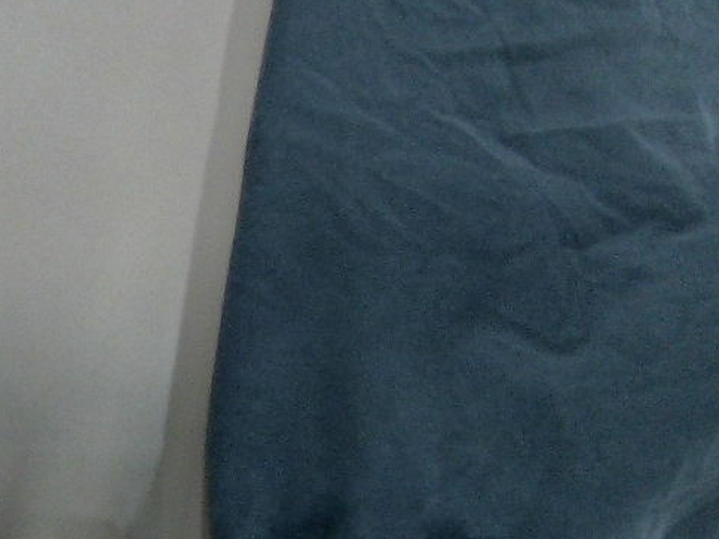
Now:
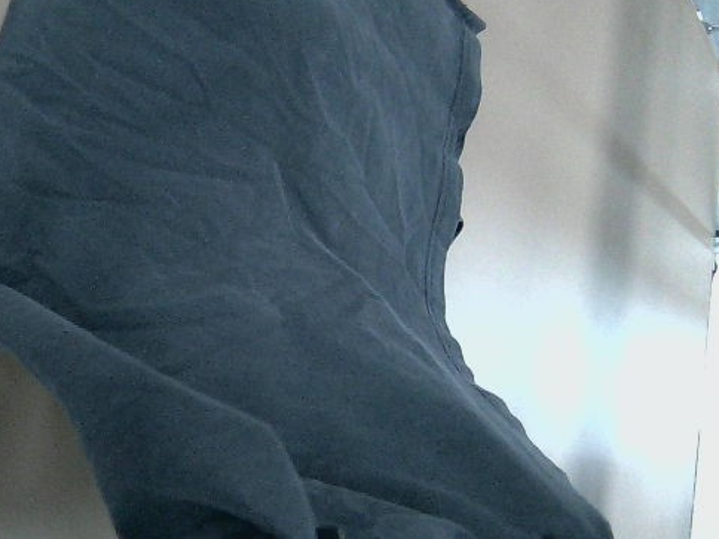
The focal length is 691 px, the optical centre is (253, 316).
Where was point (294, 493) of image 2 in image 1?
moved
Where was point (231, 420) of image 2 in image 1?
moved
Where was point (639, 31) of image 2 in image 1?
out of view
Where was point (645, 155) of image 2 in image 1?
out of view
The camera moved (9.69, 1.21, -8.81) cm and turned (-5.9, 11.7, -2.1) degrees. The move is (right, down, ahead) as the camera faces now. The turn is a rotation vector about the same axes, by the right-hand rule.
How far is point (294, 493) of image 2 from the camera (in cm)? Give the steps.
Same point in image 1: it moved, so can't triangulate
Estimated depth ≈ 15.6 cm
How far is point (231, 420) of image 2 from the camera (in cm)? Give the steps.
Same point in image 1: it moved, so can't triangulate
Estimated depth ≈ 17.5 cm
